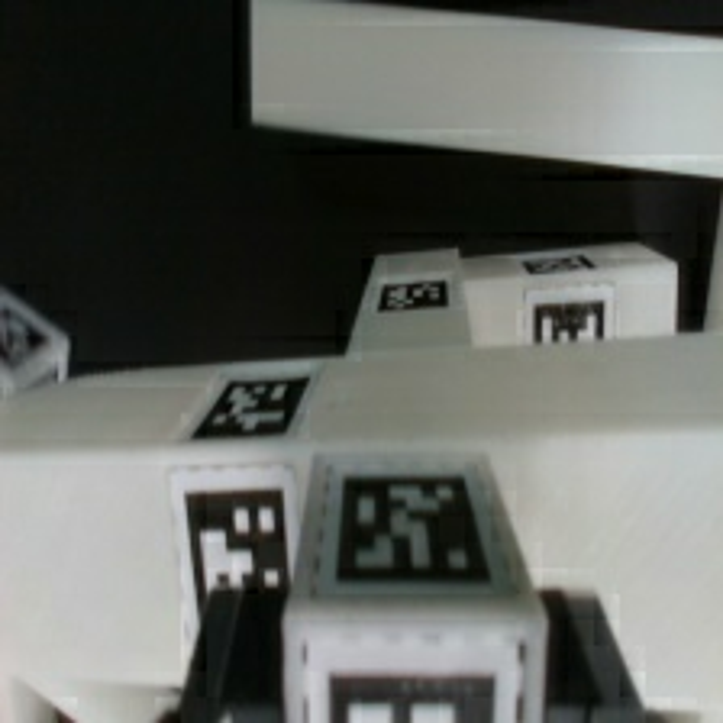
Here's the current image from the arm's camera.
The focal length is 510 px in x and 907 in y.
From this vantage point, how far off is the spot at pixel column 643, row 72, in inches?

5.6 in

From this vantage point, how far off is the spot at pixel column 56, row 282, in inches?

8.1 in

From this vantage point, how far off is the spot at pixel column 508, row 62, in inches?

5.7 in

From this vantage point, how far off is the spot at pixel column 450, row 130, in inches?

5.9 in

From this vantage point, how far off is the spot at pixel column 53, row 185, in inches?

7.9 in

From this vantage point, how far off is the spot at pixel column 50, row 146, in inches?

7.8 in

